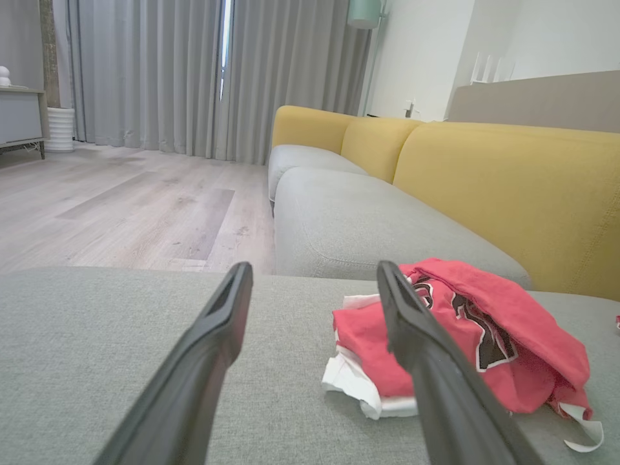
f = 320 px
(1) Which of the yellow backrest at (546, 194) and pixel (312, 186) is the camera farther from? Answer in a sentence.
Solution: Checking the yellow backrest at (546, 194) against pixel (312, 186), the farther from the camera turns out to be pixel (312, 186).
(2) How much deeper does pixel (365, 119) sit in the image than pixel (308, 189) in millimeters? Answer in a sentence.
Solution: The distance from the camera to pixel (365, 119) exceeds that to pixel (308, 189) by 1255 mm.
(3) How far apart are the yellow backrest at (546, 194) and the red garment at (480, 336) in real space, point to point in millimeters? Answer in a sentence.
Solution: The estimated distance from the red garment at (480, 336) to the yellow backrest at (546, 194) is 727 mm.
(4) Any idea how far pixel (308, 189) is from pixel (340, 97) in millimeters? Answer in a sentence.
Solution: The 3D distance between pixel (308, 189) and pixel (340, 97) comes to 2751 mm.
